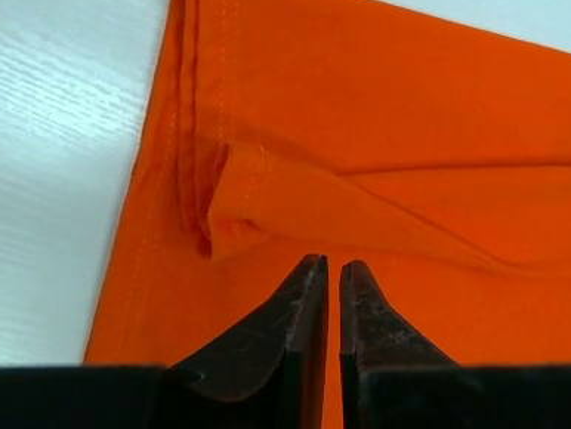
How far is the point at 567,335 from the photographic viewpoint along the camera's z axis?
333 millimetres

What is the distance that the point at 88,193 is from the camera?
0.837 feet

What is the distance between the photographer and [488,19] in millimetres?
303

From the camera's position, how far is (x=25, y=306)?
0.828 feet

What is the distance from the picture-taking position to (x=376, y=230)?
28.7 centimetres

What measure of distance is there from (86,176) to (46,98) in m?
0.04

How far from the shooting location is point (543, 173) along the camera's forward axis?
0.31 m

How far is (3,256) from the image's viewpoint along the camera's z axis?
24.9 centimetres

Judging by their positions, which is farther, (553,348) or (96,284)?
(553,348)

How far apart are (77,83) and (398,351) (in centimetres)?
20.8

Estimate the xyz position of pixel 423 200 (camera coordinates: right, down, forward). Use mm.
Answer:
(72, -7, 295)

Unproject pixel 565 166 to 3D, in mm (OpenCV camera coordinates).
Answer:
(162, -28, 318)

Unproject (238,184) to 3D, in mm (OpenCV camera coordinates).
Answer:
(-19, -13, 255)

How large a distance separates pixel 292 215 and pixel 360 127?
5.6 cm

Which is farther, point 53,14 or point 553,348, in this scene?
point 553,348

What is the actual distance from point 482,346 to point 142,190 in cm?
19.9

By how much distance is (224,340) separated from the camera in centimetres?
9.4

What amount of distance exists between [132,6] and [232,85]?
2.06 inches

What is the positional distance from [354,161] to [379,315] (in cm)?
18.6

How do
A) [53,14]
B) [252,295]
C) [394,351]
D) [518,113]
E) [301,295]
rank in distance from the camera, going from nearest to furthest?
[394,351] → [301,295] → [53,14] → [252,295] → [518,113]

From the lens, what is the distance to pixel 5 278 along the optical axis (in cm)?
25.0

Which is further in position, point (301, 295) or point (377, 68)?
point (377, 68)

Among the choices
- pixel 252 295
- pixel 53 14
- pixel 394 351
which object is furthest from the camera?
pixel 252 295
